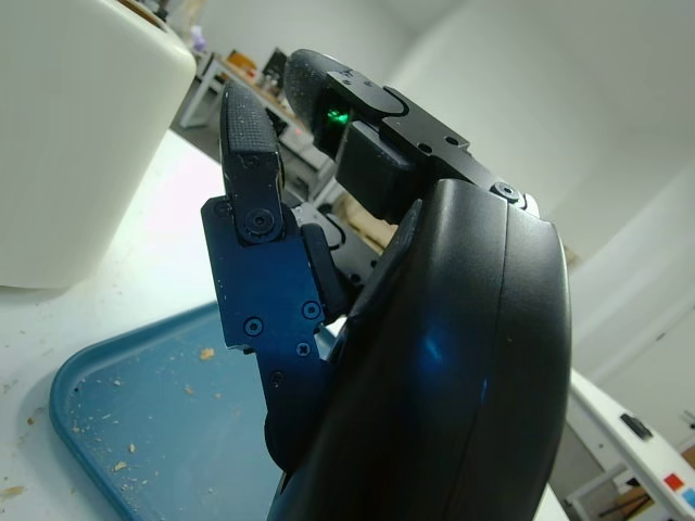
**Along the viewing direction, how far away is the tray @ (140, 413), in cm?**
17.2 cm.

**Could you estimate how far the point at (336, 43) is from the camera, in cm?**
272.1 cm.

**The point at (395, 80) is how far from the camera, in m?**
2.720 m.

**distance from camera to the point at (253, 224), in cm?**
7.9 cm.

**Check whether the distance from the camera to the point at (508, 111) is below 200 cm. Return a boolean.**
False

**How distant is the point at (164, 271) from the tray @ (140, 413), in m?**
0.129 m.

